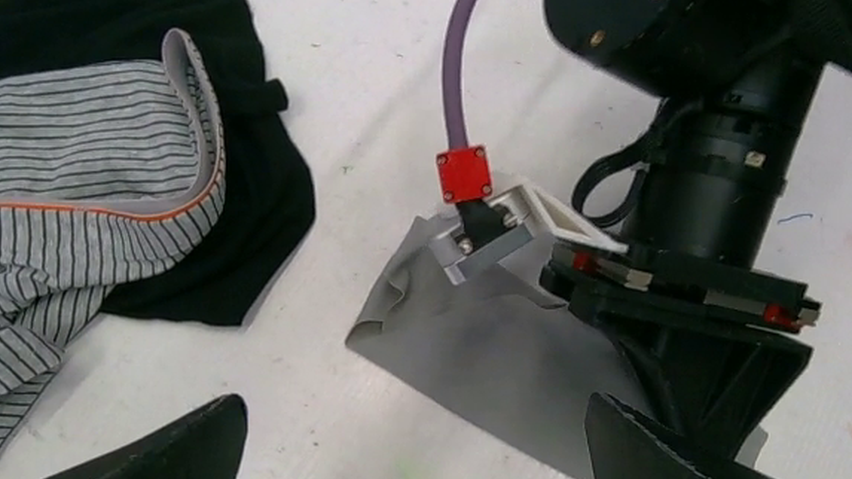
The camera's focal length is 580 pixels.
how far is the hand from the grey cloth seen at 491,347 at the finger tips
A rough figure will do.
Answer: 7 in
What's the fingertip-to-target distance if the target is the pinstriped garment seen at 94,165? A rough figure will do.
Answer: 10 in
